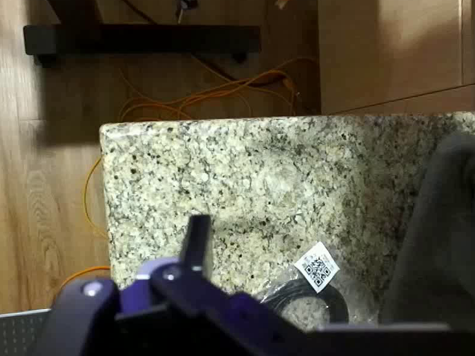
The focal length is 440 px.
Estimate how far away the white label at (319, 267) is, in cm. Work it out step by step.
Physical size ~ 5.0 cm
Opposite edges: (307, 252), (329, 280)
Size in pixels = sqrt((329 - 307)**2 + (280 - 252)**2) = 36 px
Distance = focal length * physical size / size in pixels = 440 * 5.0 / 36 = 61.1 cm
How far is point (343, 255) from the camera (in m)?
0.623
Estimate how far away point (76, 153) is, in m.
1.325
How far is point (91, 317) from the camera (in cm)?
9.7
